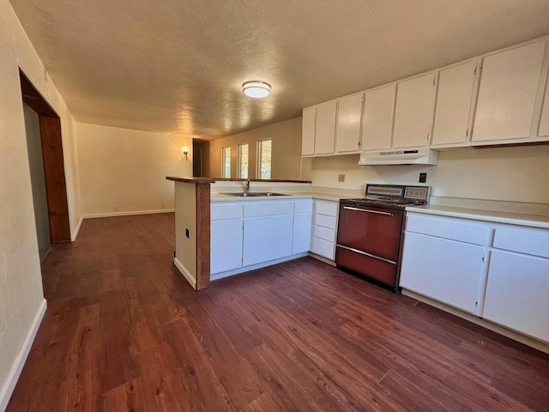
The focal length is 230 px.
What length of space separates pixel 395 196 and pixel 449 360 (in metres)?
1.75

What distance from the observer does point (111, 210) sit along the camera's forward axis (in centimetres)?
582

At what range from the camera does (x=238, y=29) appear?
5.79ft

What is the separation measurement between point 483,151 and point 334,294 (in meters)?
2.03

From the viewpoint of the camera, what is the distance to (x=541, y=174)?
6.43ft

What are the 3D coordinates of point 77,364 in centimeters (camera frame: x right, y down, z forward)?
(-120, 96, 141)

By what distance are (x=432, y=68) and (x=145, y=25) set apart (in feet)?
8.52

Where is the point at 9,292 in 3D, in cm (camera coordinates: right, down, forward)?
(-150, 49, 131)

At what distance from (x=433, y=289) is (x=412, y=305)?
0.25 meters

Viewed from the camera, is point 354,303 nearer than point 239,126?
Yes

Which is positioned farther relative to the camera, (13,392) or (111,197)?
(111,197)

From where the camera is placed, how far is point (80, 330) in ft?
5.62

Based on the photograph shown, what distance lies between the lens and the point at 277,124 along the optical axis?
4.87 meters

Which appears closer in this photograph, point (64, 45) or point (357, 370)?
point (357, 370)

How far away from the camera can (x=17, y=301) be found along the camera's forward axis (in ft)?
4.62

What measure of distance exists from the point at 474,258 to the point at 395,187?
1165mm

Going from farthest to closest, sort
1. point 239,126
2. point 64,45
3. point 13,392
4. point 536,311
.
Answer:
point 239,126, point 64,45, point 536,311, point 13,392

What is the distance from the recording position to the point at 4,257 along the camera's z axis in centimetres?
127

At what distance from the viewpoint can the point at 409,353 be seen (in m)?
1.61

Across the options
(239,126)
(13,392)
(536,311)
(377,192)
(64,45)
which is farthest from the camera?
(239,126)

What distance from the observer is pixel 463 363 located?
60.6 inches

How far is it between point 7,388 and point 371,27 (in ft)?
10.1

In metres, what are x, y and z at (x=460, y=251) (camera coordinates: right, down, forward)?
(1.59, 0.39, 1.98)
